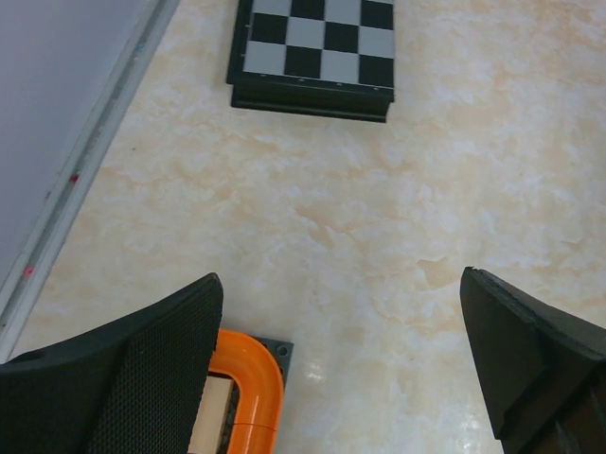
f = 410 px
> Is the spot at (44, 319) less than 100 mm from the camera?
no
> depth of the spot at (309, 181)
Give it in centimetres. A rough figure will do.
It's roughly 39 cm from the lens.
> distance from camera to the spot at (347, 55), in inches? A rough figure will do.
Depth: 16 in.
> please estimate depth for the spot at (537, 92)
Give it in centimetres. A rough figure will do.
It's about 44 cm away.
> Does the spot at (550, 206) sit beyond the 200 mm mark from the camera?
yes
